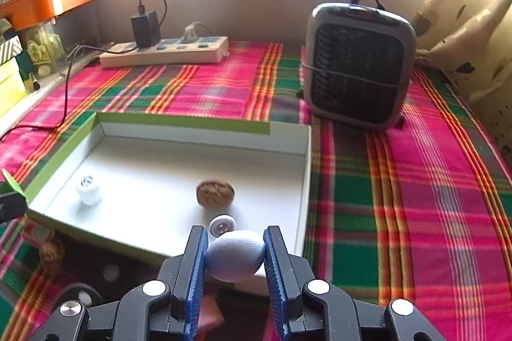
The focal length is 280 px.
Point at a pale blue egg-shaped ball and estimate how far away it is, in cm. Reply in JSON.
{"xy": [235, 255], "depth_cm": 10.3}
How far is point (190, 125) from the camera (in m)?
0.27
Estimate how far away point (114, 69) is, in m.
0.49
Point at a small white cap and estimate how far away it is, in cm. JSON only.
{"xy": [87, 188], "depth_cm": 22.4}
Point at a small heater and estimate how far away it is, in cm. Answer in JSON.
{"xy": [359, 69], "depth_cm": 24.4}
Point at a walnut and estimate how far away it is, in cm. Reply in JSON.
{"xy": [215, 194], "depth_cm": 21.0}
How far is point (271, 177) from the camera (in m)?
0.24
